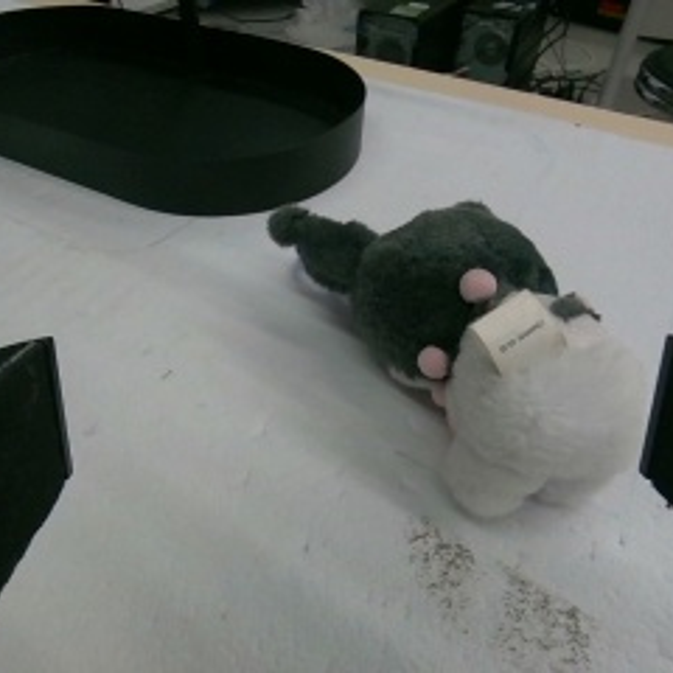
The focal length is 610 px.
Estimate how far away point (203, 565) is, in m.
0.164
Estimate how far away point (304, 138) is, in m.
0.342
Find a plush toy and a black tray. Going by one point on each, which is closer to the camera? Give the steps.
Plush toy: pixel (534, 379), depth: about 14.3 cm
Black tray: pixel (192, 119), depth: about 36.3 cm
Compare the depths: 14.3 < 36.3
Answer: plush toy
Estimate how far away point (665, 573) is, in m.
0.161
